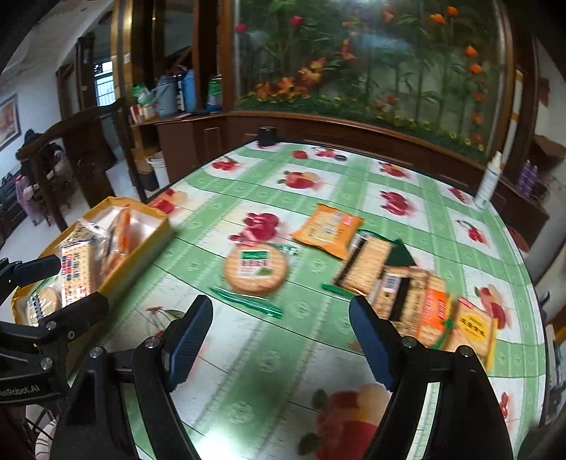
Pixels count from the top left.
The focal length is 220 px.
As seen in the photo, which lies farther from the camera: the round biscuit pack located at (255, 268) or the surface at (232, 149)?
a) the surface at (232, 149) b) the round biscuit pack located at (255, 268)
=> a)
The orange snack bag located at (327, 228) — depth?
a) 1.174 m b) 0.589 m c) 0.149 m d) 0.296 m
=> d)
i need the depth for the black cylinder located at (267, 136)
a) 0.595 m b) 0.294 m
=> a)
depth from camera for the yellow box located at (155, 230)
a) 0.378 m b) 0.258 m
=> b)
Is the gap between the camera and the surface at (318, 72) smaller than 2 m?
a) No b) Yes
=> b)
What depth does the camera see the surface at (351, 366) at?
a) 0.174 m b) 0.082 m
=> a)
Has the surface at (386, 304) got more than 0.4 m of space between it and the camera?
a) Yes b) No
=> b)
depth of the surface at (113, 137)
a) 5.018 m b) 2.673 m c) 1.424 m
=> b)
